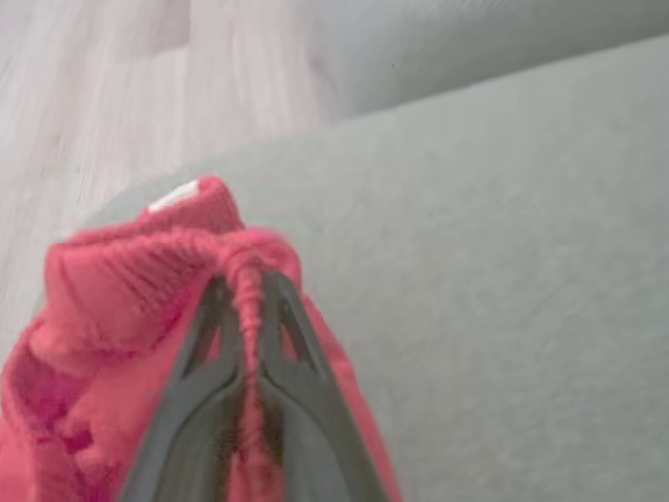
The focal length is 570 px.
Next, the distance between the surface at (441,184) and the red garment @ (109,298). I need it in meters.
About 0.201 metres
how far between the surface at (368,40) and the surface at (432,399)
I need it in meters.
About 0.375 metres
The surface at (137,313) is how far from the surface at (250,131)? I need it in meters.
About 0.833 metres
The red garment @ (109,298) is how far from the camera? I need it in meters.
About 0.114 metres
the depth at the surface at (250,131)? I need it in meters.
About 0.917 metres
